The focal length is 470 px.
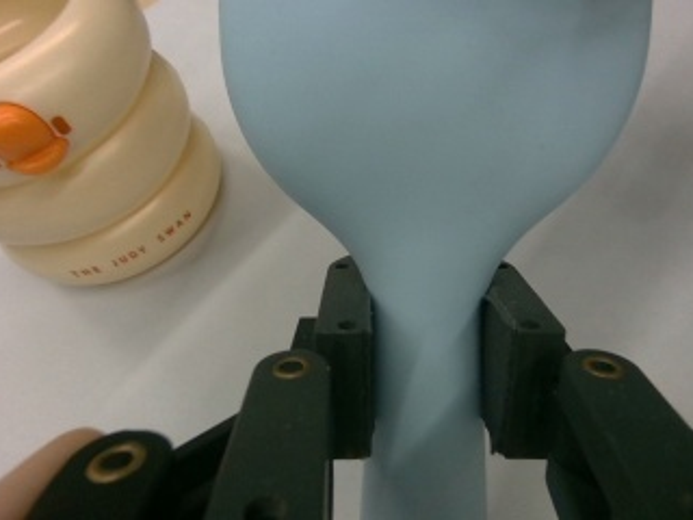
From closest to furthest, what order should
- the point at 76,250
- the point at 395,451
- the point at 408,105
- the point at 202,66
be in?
1. the point at 408,105
2. the point at 395,451
3. the point at 76,250
4. the point at 202,66

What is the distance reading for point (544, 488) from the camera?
0.152m

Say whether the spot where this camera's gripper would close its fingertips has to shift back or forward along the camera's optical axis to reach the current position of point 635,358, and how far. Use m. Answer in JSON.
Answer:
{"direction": "forward", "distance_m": 0.055}

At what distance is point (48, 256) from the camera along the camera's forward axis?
0.647 ft

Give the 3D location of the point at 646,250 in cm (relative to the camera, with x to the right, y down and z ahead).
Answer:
(12.7, -0.4, 18.9)

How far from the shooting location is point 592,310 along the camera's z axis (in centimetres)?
18.0

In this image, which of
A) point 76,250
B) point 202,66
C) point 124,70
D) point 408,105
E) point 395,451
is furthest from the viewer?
point 202,66

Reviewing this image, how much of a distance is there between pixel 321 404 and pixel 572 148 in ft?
0.162

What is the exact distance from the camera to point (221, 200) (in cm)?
24.0

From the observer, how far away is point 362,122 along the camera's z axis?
0.215ft

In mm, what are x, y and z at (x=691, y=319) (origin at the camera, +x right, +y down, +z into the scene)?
(133, 23, 171)

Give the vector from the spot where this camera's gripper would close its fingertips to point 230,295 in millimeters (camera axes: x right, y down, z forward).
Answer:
(-68, 8, 98)

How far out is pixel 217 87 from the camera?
287 millimetres

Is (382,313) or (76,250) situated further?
(76,250)

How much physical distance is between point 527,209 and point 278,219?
171 millimetres

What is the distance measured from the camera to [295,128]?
0.068 meters

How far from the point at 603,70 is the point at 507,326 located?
0.039m

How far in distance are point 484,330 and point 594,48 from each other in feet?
0.153

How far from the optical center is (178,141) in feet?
0.639

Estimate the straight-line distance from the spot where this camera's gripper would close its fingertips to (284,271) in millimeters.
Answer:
110

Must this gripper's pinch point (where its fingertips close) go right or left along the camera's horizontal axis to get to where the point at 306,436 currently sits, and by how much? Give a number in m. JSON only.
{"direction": "left", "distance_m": 0.022}

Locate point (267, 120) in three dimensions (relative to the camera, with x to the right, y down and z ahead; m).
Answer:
(-0.011, -0.020, 0.069)

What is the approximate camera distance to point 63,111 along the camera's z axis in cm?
15.0

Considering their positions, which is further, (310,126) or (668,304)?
(668,304)

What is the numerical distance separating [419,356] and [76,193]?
149 mm

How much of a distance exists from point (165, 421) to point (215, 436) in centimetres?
13.6

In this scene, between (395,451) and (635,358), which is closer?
(395,451)
